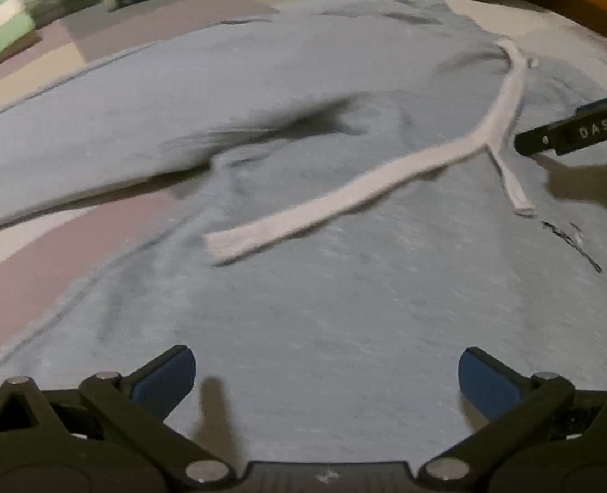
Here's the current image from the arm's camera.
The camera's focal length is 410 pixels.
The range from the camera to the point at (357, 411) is 6.2 inches.
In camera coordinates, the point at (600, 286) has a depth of 7.5 inches.
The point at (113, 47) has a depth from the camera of 16.3 inches.
